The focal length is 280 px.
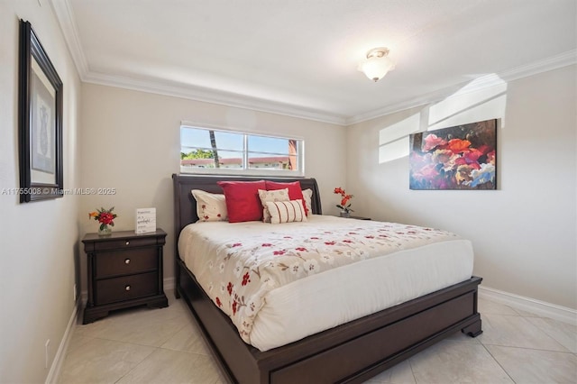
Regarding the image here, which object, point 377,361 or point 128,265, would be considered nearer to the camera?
point 377,361

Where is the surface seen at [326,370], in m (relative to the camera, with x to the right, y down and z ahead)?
(0.20, 0.91, 1.42)

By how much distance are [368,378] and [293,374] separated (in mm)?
534

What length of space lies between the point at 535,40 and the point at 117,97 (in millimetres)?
3847

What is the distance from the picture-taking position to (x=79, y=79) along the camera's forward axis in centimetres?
270

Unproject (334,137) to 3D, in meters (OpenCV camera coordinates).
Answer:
(0.77, -0.90, 4.59)

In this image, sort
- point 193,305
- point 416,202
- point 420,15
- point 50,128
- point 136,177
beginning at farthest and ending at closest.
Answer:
1. point 416,202
2. point 136,177
3. point 193,305
4. point 420,15
5. point 50,128

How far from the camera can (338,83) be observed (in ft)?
10.2

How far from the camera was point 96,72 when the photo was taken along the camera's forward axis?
9.16 ft

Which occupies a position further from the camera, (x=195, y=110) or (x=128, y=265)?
(x=195, y=110)

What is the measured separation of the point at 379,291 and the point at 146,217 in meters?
2.28

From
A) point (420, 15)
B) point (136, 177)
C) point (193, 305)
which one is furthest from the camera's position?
point (136, 177)

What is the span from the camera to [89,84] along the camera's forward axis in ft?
9.29

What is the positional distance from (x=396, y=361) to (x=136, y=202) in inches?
111

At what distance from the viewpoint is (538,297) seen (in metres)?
2.61

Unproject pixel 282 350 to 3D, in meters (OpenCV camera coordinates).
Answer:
(-0.03, 0.72, 1.27)

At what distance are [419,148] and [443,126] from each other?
1.18 ft

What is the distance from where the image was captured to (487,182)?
292 centimetres

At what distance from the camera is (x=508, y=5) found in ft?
5.83

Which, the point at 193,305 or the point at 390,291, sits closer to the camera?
the point at 390,291

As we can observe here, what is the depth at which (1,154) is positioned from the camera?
980 mm

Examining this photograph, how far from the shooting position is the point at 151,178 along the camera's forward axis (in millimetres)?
3109

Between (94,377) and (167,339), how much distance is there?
50 cm
